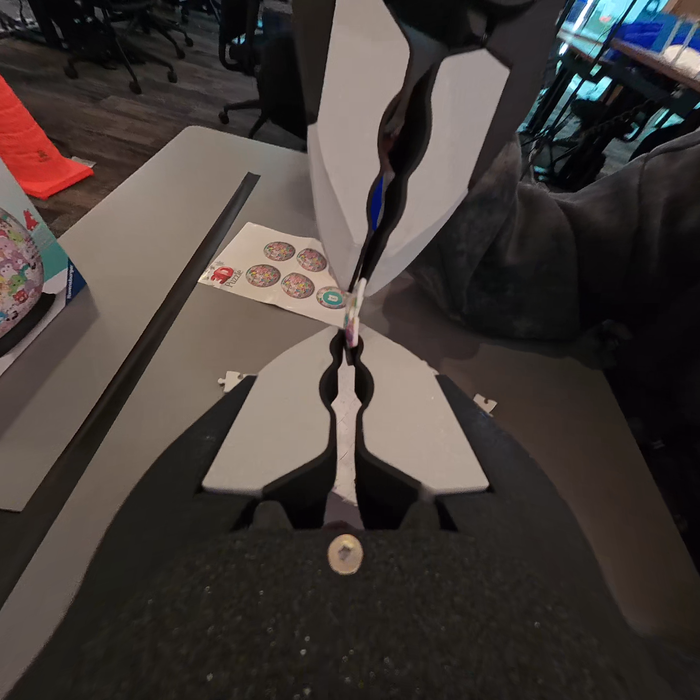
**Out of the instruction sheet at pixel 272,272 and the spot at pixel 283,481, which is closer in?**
spot at pixel 283,481

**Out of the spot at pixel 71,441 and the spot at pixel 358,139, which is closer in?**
spot at pixel 358,139

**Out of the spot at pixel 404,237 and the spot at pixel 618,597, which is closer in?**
spot at pixel 404,237

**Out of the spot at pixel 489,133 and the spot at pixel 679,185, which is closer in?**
spot at pixel 489,133

